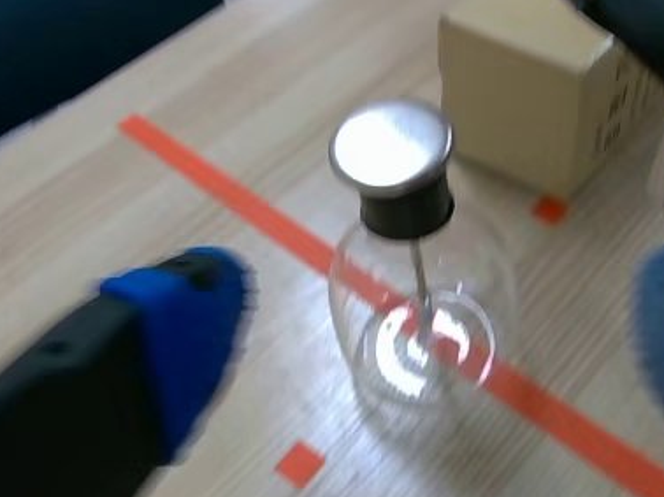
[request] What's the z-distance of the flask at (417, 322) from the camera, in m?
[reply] 0.306m.
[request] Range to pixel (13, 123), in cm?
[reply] 63.1cm.
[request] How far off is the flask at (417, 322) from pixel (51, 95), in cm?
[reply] 47.1cm.
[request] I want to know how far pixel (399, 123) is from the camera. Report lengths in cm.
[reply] 26.5cm.
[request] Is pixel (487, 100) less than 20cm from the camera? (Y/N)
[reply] N.
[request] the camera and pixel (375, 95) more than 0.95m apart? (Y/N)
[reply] N.
